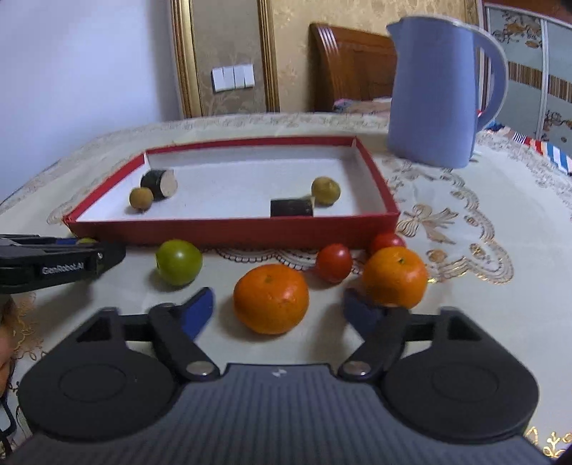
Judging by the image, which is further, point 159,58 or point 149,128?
point 159,58

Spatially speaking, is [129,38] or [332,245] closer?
[332,245]

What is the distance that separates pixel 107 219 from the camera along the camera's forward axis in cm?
27.6

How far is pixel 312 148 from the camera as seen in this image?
35.1cm

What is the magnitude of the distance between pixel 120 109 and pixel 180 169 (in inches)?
30.52

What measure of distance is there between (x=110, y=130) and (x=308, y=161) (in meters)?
0.927

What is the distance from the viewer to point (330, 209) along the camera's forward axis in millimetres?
256

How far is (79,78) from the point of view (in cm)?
69.0

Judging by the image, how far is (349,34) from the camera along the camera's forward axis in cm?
107.7

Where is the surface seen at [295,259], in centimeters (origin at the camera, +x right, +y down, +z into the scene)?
(1.3, 2.5, 20.6)

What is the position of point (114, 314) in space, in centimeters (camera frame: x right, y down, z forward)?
(-5.7, 3.1, 7.7)

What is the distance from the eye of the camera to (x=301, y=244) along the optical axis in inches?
8.14

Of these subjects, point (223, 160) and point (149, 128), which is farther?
point (149, 128)

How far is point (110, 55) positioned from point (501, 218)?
1.216m

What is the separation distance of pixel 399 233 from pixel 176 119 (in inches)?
41.20

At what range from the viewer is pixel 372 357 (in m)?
0.061

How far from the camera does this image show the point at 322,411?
43mm
